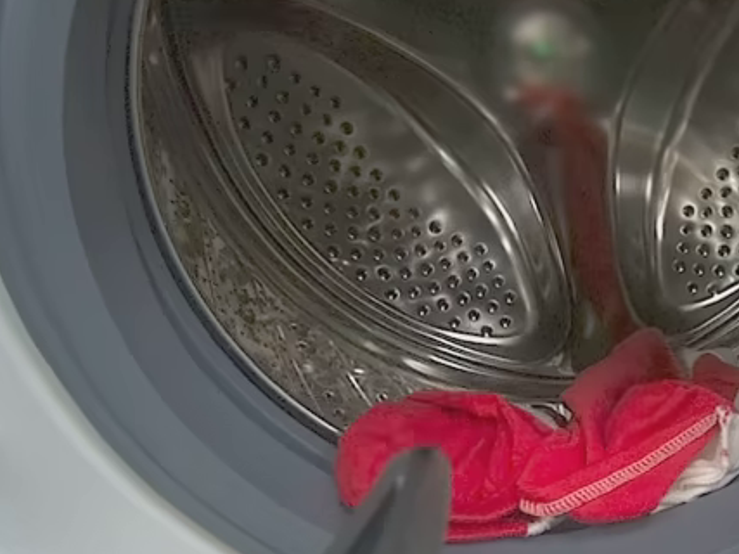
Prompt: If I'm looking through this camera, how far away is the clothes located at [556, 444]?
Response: Roughly 0.354m.

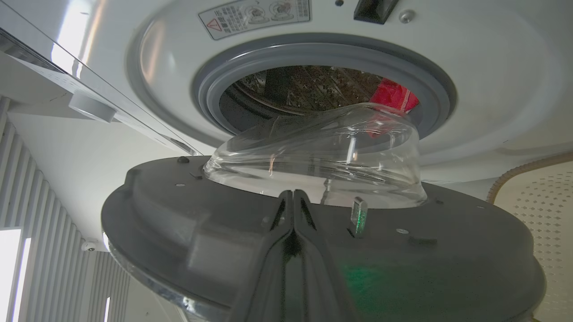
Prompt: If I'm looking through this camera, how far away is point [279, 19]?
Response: Roughly 0.145m.

